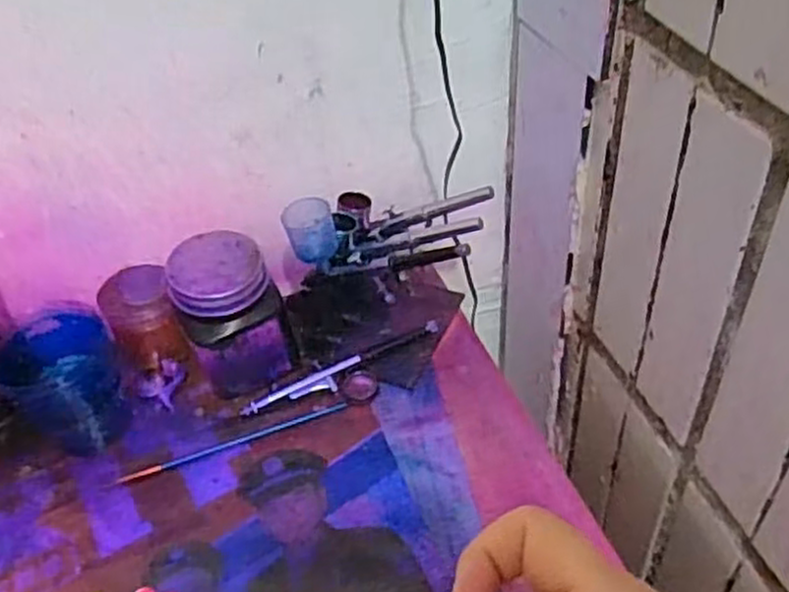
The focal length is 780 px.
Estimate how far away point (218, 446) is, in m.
0.517
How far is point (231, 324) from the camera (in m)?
0.501
